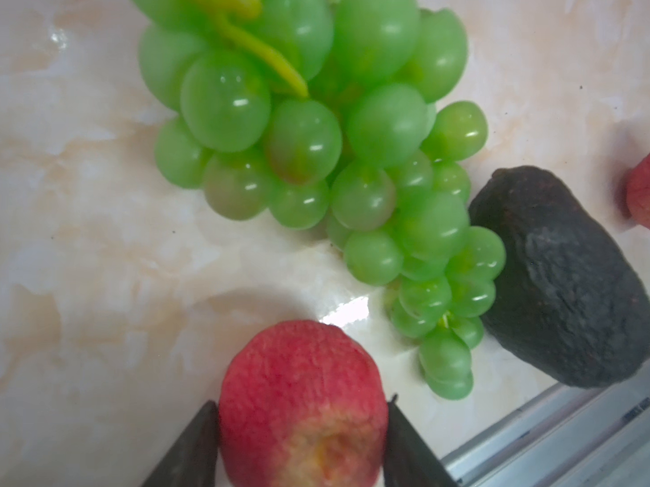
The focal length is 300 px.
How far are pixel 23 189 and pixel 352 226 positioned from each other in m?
0.101

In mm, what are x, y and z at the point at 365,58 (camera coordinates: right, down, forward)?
(8, -36, 63)

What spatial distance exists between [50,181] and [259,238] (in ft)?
0.223

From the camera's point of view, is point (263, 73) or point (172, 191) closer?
point (263, 73)

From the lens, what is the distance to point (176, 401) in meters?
0.102

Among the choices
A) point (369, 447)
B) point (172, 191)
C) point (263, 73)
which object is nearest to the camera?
point (263, 73)

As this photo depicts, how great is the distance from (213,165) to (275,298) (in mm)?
60

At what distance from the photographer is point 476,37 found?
0.155 meters

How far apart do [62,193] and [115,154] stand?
0.020m

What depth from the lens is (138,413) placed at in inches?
3.82

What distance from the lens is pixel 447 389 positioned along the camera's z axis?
127mm

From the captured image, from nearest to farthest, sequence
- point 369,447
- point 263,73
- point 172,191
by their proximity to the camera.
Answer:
point 263,73 < point 369,447 < point 172,191

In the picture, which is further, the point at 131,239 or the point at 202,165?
the point at 131,239

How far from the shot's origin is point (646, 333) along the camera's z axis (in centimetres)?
12.3

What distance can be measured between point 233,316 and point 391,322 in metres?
0.070

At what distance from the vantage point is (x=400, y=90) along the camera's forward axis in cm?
6.7

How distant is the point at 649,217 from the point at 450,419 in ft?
0.521

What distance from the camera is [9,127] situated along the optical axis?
8.3cm

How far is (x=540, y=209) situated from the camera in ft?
0.386

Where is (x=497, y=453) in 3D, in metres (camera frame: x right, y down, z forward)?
(0.089, 0.103, 0.164)

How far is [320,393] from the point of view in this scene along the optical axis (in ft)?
0.257

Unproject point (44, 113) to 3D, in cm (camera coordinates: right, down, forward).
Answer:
(-8.8, -3.8, 8.6)
